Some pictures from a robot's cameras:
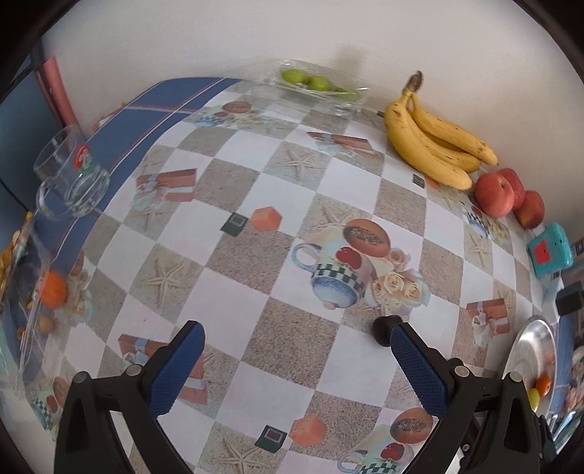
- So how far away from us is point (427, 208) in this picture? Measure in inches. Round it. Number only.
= 10
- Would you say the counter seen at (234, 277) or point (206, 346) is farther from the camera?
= counter seen at (234, 277)
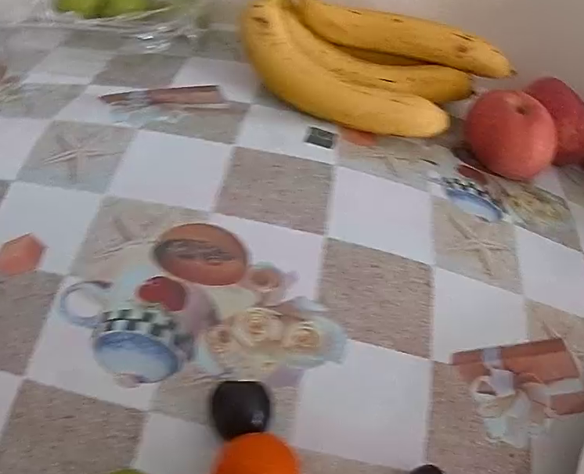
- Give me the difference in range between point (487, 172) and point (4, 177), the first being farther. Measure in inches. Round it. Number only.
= 3
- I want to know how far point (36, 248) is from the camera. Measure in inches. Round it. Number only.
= 10
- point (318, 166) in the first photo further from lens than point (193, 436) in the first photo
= Yes.
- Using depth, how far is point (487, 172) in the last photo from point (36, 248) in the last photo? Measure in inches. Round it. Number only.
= 13
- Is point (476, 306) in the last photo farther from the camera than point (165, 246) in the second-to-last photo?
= Yes.
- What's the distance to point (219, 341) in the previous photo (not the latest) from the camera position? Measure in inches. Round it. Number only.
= 7
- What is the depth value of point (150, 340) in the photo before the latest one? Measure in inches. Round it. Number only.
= 6
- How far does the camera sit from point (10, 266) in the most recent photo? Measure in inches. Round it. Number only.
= 9
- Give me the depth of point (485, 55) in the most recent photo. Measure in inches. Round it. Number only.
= 14
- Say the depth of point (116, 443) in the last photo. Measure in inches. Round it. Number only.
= 7
